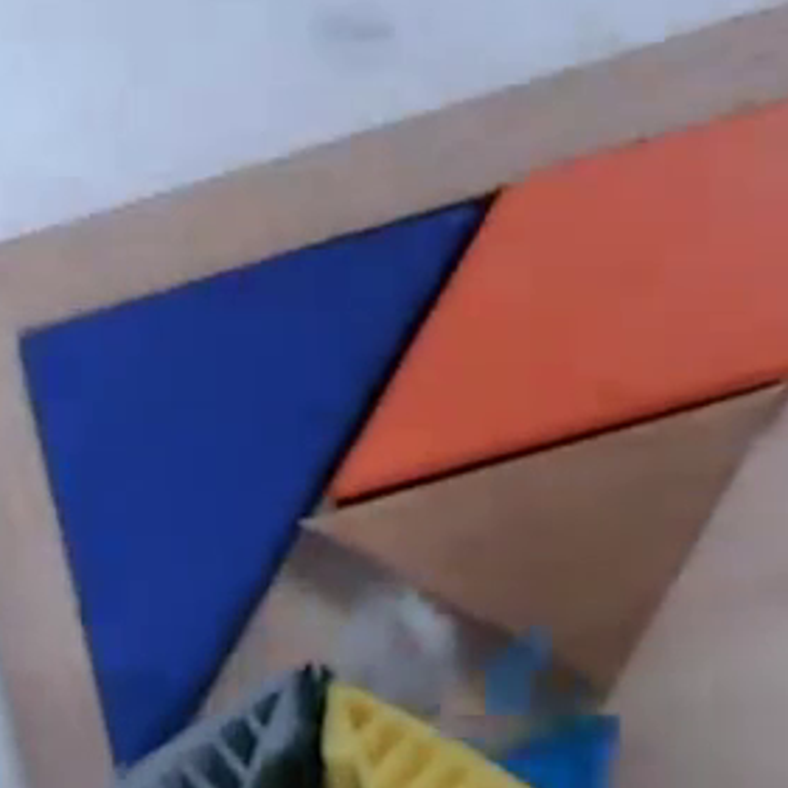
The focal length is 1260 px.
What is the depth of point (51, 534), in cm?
12.8
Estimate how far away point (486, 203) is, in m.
0.124
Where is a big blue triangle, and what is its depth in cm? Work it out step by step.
Location: (203, 447)
Edges: (41, 332), (317, 493)
Size in the image = √((317 - 41)² + (493 - 332)²) = 320 px
Physical size ≈ 3.3 cm
Depth = focal length · physical size / size in the image = 1260 · 3.3 / 320 = 13.0 cm
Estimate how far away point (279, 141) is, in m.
0.136
